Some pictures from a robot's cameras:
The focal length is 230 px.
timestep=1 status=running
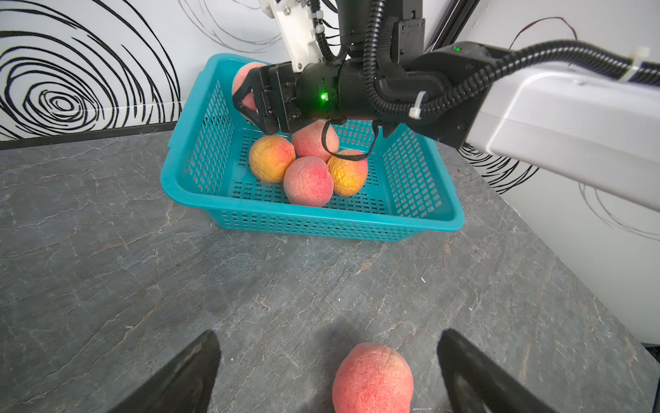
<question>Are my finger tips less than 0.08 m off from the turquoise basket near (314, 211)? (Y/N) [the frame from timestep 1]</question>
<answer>N</answer>
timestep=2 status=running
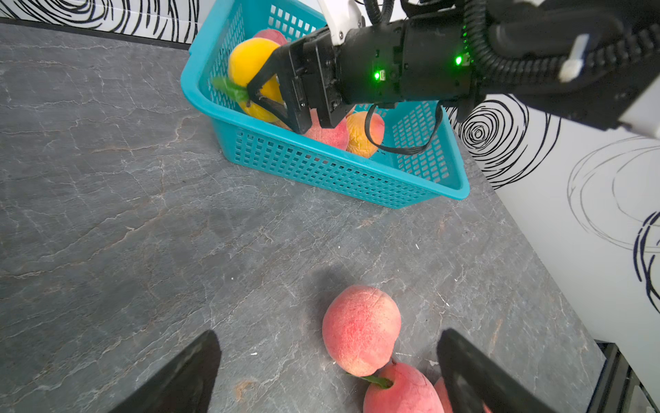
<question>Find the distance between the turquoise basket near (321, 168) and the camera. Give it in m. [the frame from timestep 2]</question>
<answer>0.285 m</answer>
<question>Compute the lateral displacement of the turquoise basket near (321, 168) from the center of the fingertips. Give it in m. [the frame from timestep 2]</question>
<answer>left 0.008 m</answer>
